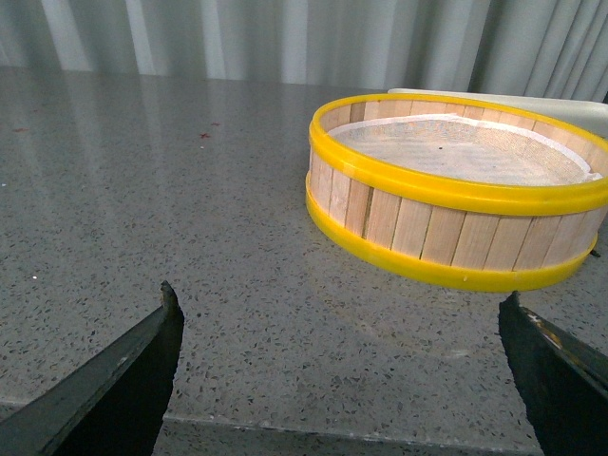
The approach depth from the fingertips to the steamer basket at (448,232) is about 4.2 inches.
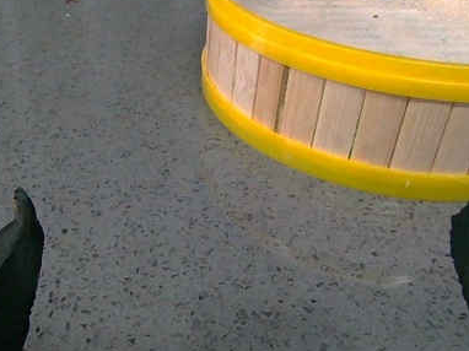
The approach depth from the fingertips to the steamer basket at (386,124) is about 4.2 inches.
